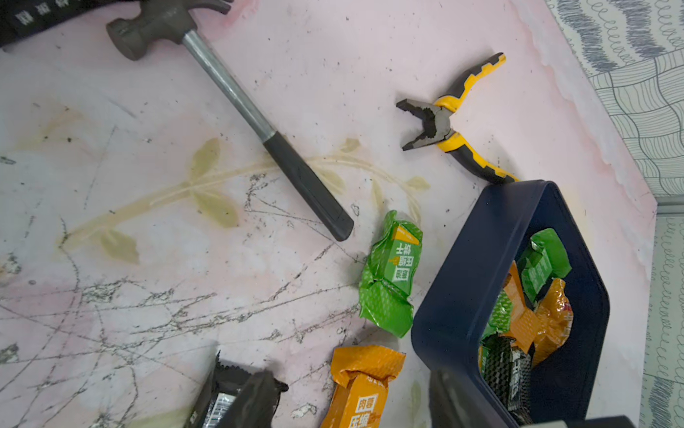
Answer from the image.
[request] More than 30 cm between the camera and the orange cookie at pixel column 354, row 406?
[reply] no
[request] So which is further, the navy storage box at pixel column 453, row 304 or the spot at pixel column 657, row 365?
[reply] the spot at pixel column 657, row 365
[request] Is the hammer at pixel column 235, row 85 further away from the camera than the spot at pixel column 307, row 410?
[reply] no
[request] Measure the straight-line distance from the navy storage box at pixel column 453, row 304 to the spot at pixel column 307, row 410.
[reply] 12.7 cm
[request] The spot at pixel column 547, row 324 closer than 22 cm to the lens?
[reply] no
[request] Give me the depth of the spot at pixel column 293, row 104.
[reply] 22.0 cm
